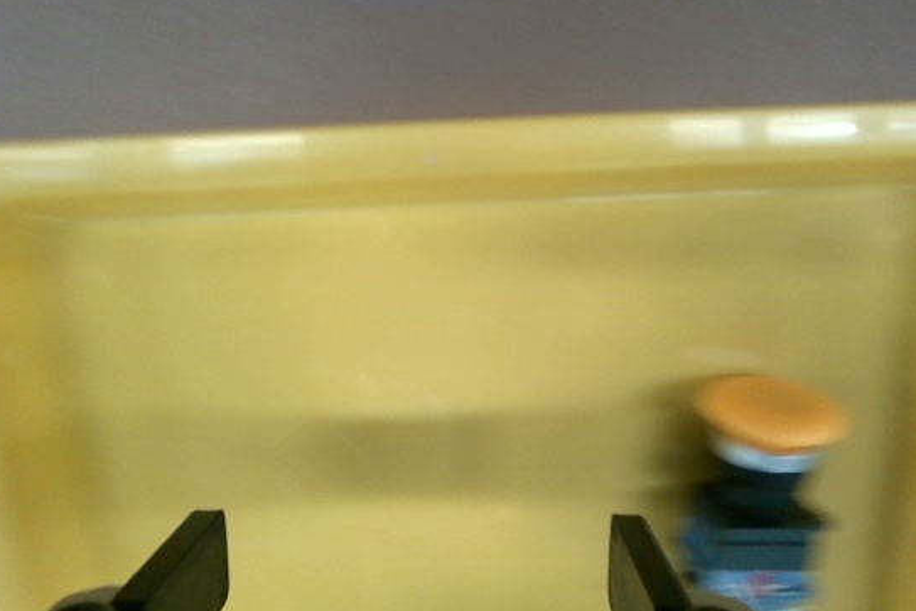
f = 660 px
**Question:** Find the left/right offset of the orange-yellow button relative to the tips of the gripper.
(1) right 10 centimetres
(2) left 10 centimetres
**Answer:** 1

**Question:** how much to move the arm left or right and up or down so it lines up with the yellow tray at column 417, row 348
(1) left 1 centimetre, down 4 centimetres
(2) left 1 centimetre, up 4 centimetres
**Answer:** 2

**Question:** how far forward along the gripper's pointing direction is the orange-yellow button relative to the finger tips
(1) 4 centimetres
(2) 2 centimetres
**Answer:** 1

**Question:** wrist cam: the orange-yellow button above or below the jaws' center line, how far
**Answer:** Up 2 centimetres.

